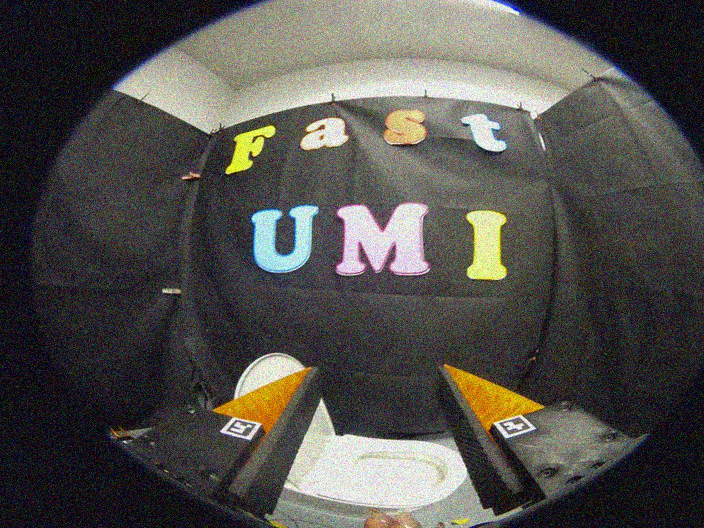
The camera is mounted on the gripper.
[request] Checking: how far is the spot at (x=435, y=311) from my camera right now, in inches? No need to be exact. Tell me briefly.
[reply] About 33 inches from the camera.
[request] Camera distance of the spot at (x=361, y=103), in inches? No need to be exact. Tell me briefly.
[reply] 38 inches, roughly.
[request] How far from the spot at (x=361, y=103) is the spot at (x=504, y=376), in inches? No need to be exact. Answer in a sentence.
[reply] That's roughly 66 inches.
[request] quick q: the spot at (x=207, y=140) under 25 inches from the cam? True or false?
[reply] False.
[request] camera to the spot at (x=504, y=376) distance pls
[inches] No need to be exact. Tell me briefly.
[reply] Roughly 29 inches.
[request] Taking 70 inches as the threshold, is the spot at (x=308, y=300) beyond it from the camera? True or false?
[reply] False.
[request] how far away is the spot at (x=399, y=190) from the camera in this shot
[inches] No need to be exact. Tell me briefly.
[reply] Roughly 35 inches.
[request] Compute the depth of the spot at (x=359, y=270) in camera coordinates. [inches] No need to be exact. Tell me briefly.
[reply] Maybe 36 inches.
